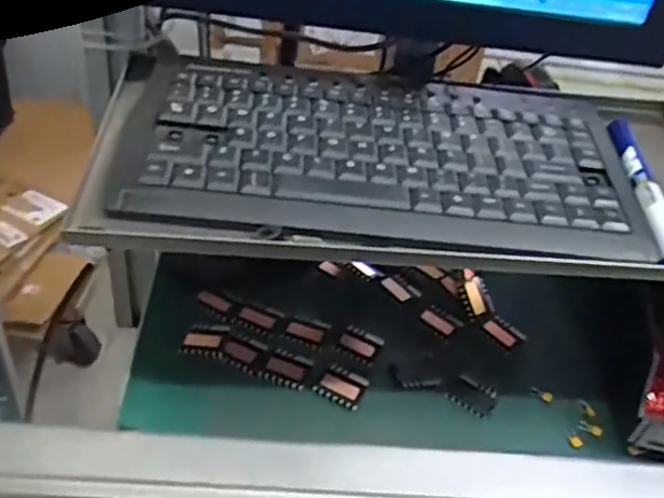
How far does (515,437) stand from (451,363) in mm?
69

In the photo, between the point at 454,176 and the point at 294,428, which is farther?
the point at 294,428

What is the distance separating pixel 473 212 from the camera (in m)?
0.38

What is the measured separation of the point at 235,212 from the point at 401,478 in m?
0.20

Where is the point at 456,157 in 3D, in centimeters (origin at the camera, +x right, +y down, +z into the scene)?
(7.5, -5.5, 40.6)

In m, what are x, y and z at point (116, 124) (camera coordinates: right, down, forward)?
(-0.131, -0.076, 0.415)

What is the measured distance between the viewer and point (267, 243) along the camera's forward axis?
344 mm

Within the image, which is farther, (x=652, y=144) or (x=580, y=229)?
(x=652, y=144)

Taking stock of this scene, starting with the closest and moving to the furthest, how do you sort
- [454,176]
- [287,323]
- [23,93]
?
[454,176], [287,323], [23,93]

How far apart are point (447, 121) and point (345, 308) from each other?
0.542 feet

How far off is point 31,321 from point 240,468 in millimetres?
998

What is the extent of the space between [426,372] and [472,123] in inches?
7.10

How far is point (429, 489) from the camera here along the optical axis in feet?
1.39

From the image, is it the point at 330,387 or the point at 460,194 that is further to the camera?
the point at 330,387

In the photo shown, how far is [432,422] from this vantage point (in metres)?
0.46

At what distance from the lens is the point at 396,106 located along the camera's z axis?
440 mm

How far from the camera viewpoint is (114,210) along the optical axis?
13.83 inches

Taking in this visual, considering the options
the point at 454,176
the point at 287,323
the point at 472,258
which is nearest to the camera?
the point at 472,258

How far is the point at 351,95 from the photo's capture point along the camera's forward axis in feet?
1.45

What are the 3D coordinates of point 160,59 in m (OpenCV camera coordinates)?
(-0.111, -0.123, 0.442)

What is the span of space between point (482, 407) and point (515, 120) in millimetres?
199

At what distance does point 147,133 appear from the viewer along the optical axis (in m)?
0.39

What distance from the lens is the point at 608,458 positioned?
0.46 metres
